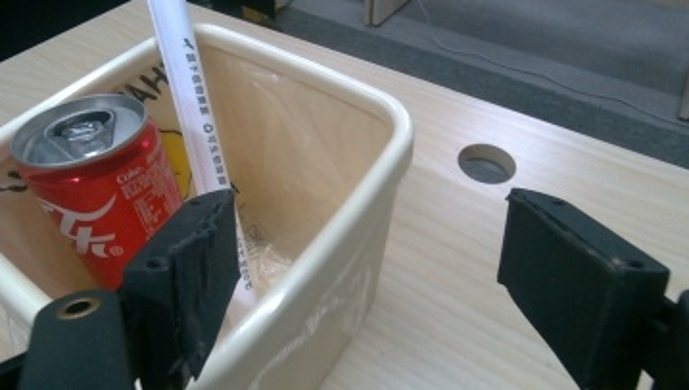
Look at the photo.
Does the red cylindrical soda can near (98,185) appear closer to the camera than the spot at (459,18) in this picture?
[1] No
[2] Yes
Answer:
[2]
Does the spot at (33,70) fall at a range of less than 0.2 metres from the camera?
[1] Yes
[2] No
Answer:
[2]
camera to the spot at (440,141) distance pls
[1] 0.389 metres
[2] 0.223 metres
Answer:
[1]
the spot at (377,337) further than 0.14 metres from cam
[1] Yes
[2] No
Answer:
[1]
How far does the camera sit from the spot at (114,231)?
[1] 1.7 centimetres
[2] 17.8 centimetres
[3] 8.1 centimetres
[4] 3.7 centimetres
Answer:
[2]
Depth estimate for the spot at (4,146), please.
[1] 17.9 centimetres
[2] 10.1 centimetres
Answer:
[1]
